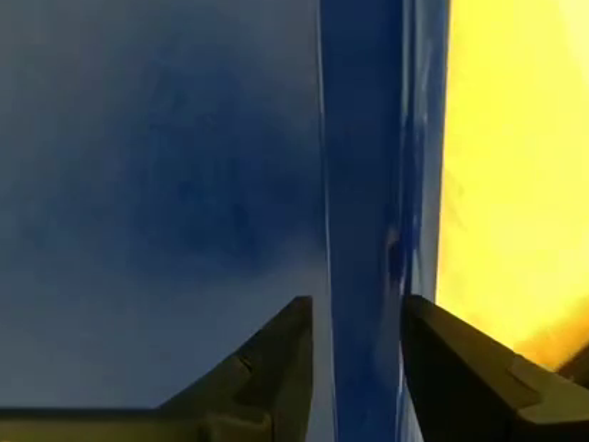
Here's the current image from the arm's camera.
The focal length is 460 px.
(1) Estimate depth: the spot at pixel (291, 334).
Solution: 8.1 centimetres
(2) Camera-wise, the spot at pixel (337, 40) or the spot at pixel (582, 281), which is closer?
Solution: The spot at pixel (337, 40)
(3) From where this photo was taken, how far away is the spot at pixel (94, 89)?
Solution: 10.2 centimetres
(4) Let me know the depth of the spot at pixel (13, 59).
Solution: 9.8 centimetres
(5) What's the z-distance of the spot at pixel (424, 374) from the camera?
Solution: 8.6 centimetres
